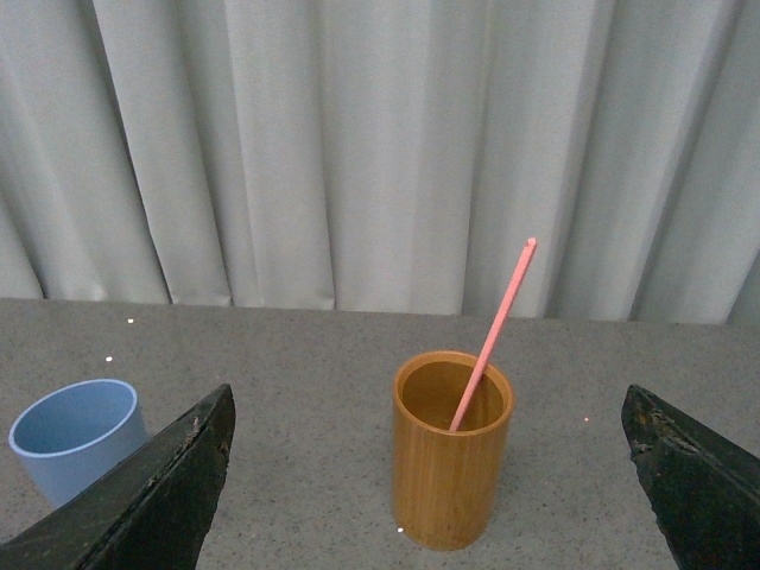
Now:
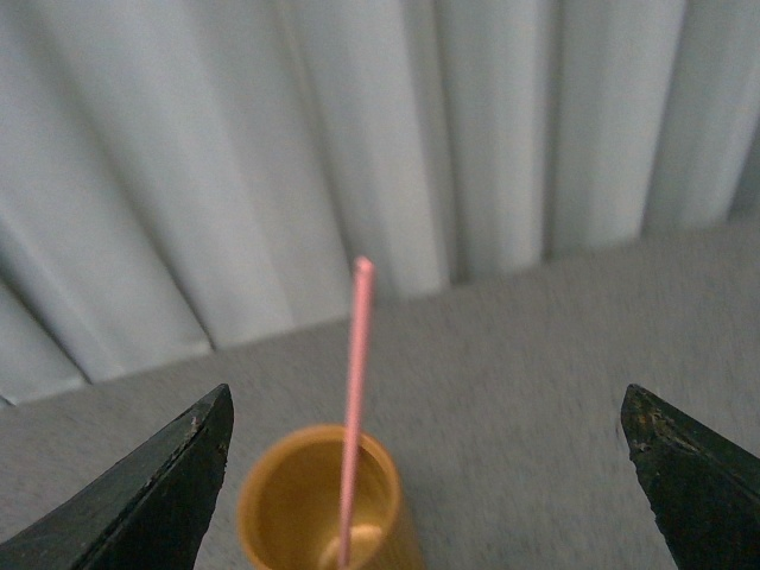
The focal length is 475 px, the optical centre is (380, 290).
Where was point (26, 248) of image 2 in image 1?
[245, 182]
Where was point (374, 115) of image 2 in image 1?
[530, 156]
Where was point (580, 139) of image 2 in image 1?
[692, 222]
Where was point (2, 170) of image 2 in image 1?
[259, 122]
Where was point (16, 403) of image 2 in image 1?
[175, 302]
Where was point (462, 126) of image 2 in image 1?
[595, 184]
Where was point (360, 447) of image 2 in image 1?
[485, 375]
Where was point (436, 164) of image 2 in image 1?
[564, 209]
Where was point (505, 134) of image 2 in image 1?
[630, 199]
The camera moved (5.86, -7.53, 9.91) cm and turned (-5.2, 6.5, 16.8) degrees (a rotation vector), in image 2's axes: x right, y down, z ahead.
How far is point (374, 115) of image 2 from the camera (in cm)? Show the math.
Same point in image 1: (530, 156)
Lens distortion: small
With the camera's turn undone = (530, 156) rotated by (5.2, -6.5, -16.8) degrees = (426, 82)
Shift in x = 426 - 374 = 52 px
Pixels from centre = 426 - 380 = 46 px
Depth = (focal length * move right - pixels from centre * move ahead) / shift = (475 * 5.86 - 46 * 9.91) / 52 = (2783.5 - 455.86) / 52 = 2327.64 / 52 = 44.8 cm
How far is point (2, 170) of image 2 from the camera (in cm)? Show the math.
Same point in image 1: (259, 122)
Lens distortion: small
With the camera's turn undone = (259, 122) rotated by (5.2, -6.5, -16.8) degrees = (141, 118)
Shift in x = 141 - 2 = 139 px
Pixels from centre = 141 - 380 = -239 px
Depth = (focal length * move right - pixels from centre * move ahead) / shift = (475 * 5.86 - (-239) * 9.91) / 139 = (2783.5 - (-2368.49)) / 139 = 5151.99 / 139 = 37.1 cm
